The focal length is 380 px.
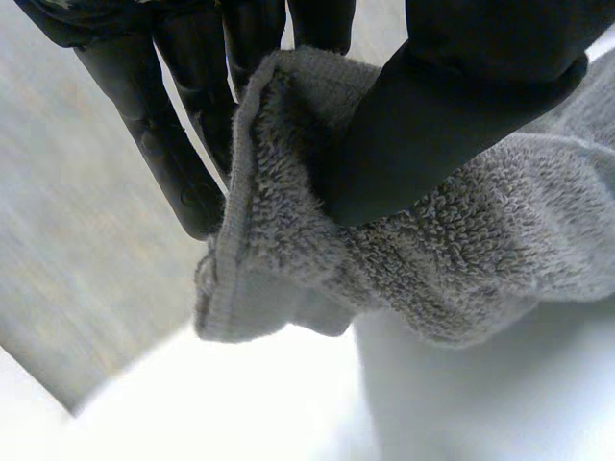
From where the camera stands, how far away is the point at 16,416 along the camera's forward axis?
1.742 ft

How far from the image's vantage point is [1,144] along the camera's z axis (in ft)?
1.852

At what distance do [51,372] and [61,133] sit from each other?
393mm

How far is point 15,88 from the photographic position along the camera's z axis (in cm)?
56.0

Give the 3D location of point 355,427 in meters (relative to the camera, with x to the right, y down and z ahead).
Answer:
(0.046, 0.191, 0.369)

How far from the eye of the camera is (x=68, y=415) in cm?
61.5

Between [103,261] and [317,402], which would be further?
[103,261]

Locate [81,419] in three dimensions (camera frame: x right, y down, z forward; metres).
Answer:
(-0.356, 0.292, 0.586)

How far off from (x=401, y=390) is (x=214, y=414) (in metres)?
0.233

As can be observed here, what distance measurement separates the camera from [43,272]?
0.603m

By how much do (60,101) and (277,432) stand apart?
1.881 ft

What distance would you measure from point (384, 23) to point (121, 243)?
0.619 metres

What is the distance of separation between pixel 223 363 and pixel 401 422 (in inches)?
10.86

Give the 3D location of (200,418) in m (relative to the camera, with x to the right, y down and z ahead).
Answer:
(-0.135, 0.230, 0.467)

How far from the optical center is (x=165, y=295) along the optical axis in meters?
0.659

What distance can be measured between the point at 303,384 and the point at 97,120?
0.509 m

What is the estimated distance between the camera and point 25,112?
22.33 inches

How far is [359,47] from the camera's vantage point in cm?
69.6

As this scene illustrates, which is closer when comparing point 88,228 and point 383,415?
point 383,415

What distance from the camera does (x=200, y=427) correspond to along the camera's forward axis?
45.4 centimetres
